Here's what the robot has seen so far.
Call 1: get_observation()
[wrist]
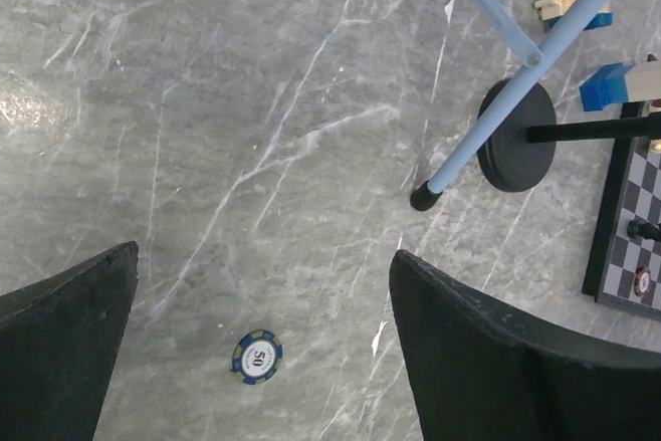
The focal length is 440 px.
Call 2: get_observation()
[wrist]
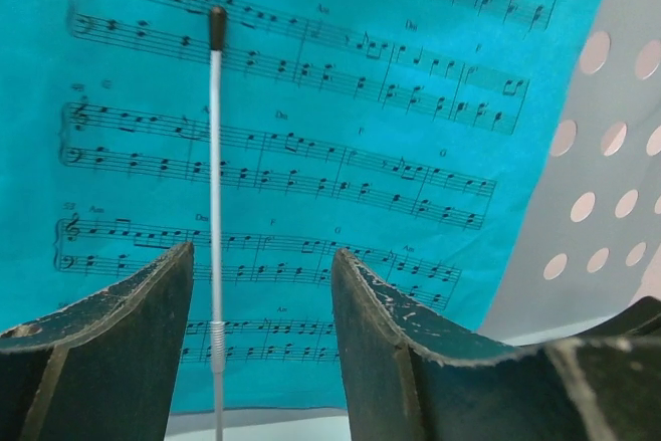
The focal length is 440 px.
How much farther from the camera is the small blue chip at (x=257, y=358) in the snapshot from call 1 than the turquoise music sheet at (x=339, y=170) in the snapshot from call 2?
137 millimeters
